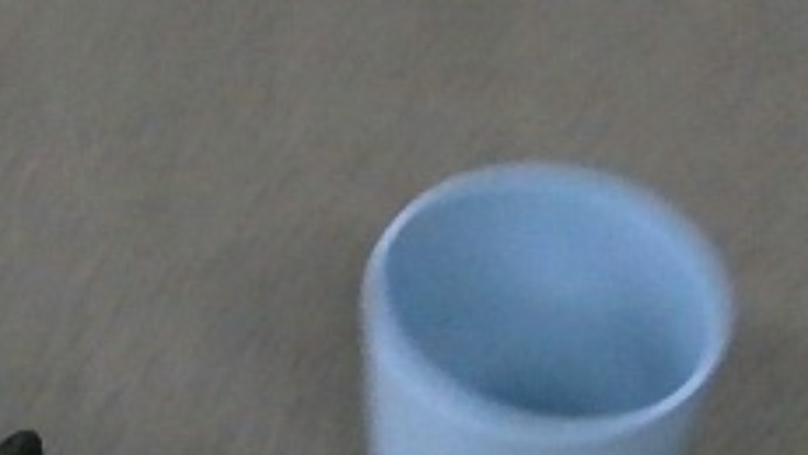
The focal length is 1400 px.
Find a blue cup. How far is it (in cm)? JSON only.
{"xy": [547, 309], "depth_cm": 35.5}
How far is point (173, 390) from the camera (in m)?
0.404
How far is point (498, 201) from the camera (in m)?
0.333
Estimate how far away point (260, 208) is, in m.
0.469
